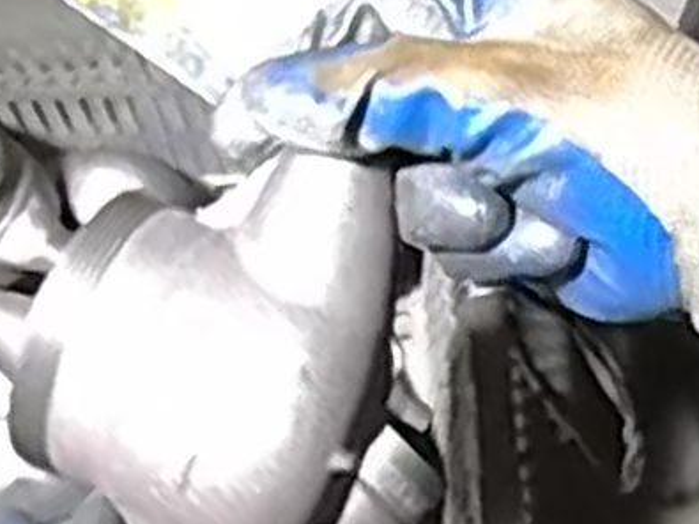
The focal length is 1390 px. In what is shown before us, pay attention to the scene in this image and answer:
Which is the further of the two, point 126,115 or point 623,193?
point 126,115

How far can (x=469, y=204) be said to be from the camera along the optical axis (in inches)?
12.89

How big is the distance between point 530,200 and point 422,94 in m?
0.036

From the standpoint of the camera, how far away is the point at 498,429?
528mm

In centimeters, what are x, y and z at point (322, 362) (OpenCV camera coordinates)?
(-0.6, 2.4, 32.8)

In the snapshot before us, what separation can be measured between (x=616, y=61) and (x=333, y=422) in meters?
0.106

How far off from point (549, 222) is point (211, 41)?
11.26 inches

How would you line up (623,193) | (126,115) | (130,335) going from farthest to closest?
(126,115), (130,335), (623,193)

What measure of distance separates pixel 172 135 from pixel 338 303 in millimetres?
456

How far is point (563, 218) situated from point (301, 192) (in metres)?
0.065

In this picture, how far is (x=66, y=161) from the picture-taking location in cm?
77.2

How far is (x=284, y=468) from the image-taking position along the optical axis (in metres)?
0.328

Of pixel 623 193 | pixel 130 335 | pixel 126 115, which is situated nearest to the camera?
pixel 623 193

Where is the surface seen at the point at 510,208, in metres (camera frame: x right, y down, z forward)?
(0.038, -0.013, 0.333)

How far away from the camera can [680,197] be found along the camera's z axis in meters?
0.307

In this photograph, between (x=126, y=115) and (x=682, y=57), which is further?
(x=126, y=115)

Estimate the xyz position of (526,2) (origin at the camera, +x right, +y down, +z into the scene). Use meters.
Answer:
(0.042, -0.062, 0.335)

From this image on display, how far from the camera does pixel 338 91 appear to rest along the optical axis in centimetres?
32.3

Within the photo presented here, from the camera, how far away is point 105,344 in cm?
34.2

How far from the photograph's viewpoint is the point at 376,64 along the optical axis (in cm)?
32.0

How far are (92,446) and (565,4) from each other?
0.509 feet

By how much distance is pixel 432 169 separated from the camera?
13.21 inches
